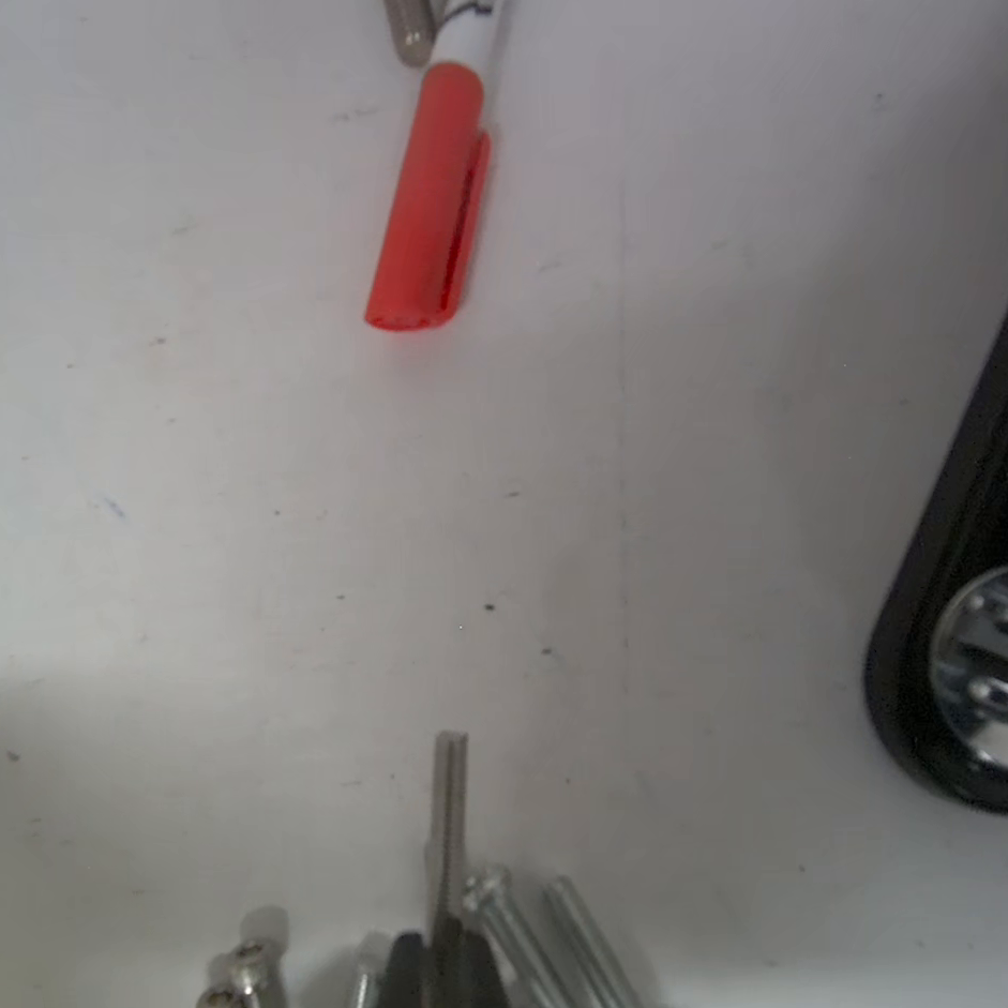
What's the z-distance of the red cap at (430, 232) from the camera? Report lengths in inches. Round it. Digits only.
5
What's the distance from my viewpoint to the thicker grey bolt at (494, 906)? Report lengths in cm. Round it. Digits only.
12
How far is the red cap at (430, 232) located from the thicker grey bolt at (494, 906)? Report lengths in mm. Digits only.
105
